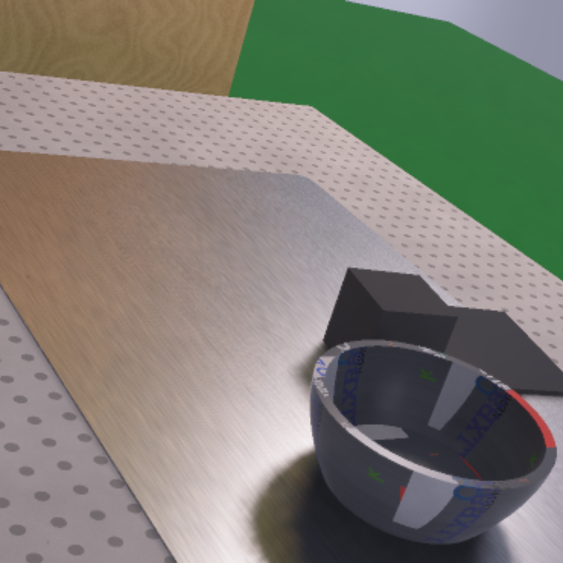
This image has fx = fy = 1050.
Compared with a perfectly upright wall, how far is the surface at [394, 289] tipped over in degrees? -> 90
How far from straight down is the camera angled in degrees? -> 66
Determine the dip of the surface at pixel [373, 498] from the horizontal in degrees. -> 66
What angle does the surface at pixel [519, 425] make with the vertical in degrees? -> 11
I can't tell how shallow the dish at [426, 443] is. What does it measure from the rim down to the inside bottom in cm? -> 3.2
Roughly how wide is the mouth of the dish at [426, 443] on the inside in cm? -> 8.8
